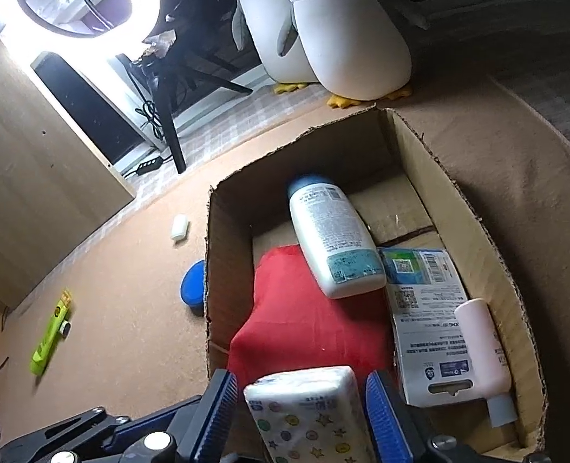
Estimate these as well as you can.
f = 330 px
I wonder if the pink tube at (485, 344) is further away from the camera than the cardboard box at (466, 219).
no
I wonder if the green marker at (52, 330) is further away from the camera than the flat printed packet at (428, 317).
yes
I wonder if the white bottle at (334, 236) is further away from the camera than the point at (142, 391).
no
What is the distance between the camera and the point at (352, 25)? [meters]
around 0.293m
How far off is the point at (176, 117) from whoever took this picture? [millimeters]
around 617mm
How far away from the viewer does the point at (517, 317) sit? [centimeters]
around 12.8cm
